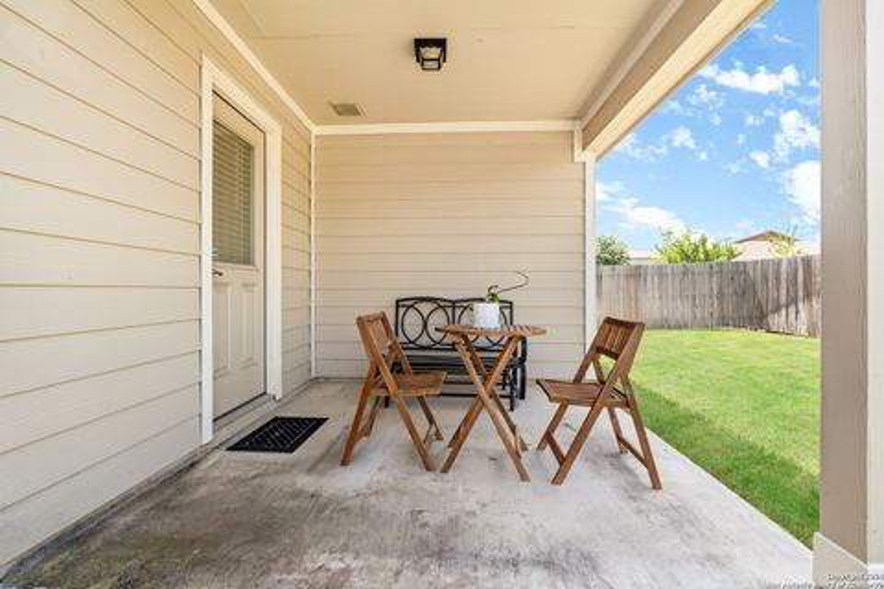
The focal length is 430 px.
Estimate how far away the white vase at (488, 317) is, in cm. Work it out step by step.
Edge pixels: (472, 315), (500, 315)
True span ~ 14.8 cm
Apparent span = 500 - 472 = 28 px
Depth = focal length * true span / apparent span = 430 * 14.8 / 28 = 227.3 cm
